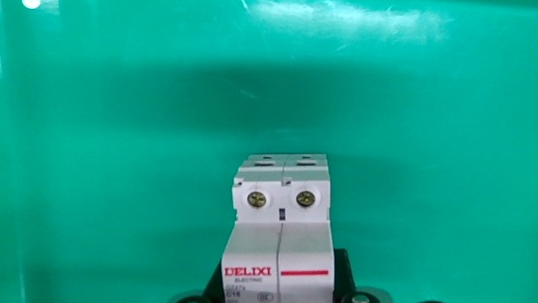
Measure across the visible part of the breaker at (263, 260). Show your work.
True size ~ 3.6 cm
Edge pixels: (221, 260), (334, 260)
Apparent size = 334 - 221 = 113 px
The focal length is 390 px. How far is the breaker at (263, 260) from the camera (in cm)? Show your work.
Depth = focal length * true size / apparent size = 390 * 3.6 / 113 = 12.4 cm
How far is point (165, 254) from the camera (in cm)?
19.5
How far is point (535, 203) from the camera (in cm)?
18.5
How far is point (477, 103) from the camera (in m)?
0.174
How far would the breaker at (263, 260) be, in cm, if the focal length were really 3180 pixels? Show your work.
Depth = focal length * true size / apparent size = 3180 * 3.6 / 113 = 101.3 cm
